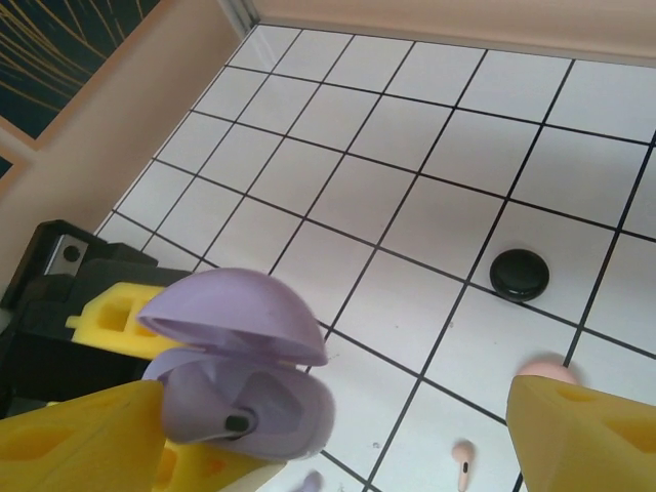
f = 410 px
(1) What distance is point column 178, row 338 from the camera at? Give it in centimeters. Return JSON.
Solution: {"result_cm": 10.3}
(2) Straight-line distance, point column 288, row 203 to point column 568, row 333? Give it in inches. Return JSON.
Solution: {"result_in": 12.9}
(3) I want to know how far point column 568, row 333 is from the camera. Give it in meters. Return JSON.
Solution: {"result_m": 0.341}
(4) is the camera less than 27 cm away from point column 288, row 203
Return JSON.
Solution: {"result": false}
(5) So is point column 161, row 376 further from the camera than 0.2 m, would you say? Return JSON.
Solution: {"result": false}
